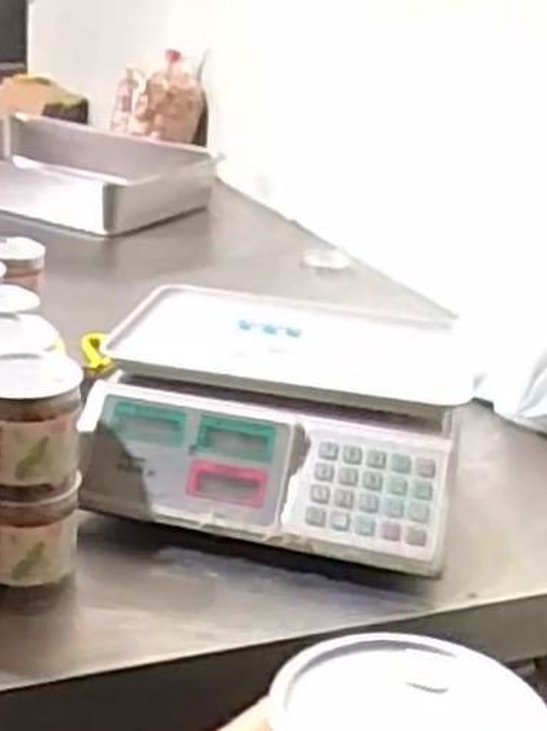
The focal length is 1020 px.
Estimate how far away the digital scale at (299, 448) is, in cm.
98.1
